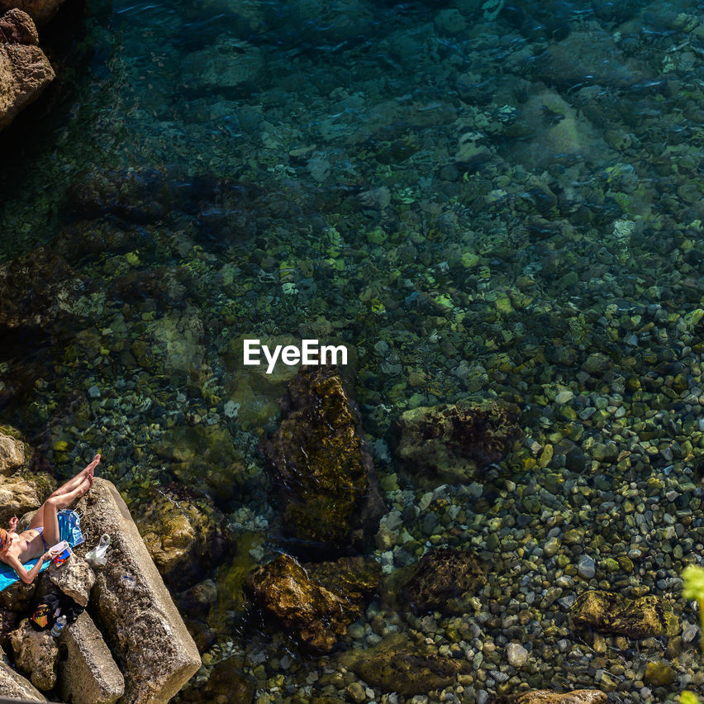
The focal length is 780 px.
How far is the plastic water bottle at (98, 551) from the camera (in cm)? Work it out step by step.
Edge pixels: (110, 537), (88, 562)
True size ~ 34.1 cm
Size in the image = sqrt((110 - 88)**2 + (562 - 537)**2) = 33 px
Distance = focal length * true size / size in the image = 780 * 34.1 / 33 = 806.0 cm
